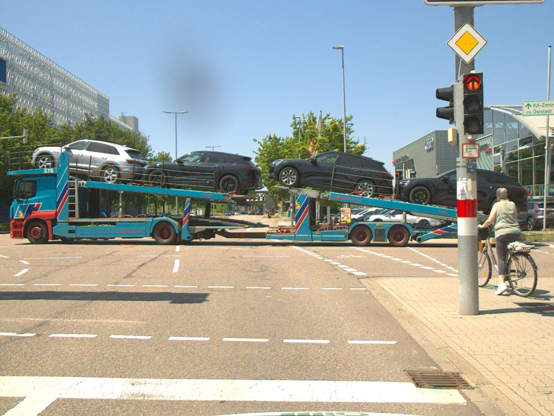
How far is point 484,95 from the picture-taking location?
7.47 m

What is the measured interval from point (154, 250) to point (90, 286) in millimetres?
8771

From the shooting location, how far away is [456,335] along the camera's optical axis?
666cm

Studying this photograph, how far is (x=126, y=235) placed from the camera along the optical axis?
22168mm

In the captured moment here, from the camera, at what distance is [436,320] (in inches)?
291

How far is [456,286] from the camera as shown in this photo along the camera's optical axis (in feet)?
34.4

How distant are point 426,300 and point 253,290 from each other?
9.92 feet

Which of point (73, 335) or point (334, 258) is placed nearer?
point (73, 335)

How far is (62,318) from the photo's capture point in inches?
295

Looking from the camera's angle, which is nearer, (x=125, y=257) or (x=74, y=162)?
(x=125, y=257)

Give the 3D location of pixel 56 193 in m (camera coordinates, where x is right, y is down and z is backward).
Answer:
(-8.90, -0.57, -22.92)

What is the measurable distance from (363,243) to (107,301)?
48.7 ft

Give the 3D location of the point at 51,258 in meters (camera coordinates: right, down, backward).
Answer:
(-6.52, 1.40, -16.44)

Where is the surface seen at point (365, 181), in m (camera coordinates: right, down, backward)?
(3.30, -0.92, -20.66)

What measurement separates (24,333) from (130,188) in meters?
15.8

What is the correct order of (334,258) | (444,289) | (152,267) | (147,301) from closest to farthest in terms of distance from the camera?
1. (147,301)
2. (444,289)
3. (152,267)
4. (334,258)

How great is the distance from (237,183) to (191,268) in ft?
27.9

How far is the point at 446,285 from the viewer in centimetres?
1038

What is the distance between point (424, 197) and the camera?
66.9 ft

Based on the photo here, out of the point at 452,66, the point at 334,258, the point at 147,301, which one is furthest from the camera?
the point at 334,258

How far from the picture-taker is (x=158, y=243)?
22.4 meters

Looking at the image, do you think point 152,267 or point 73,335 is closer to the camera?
point 73,335

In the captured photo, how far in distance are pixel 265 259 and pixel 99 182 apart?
381 inches
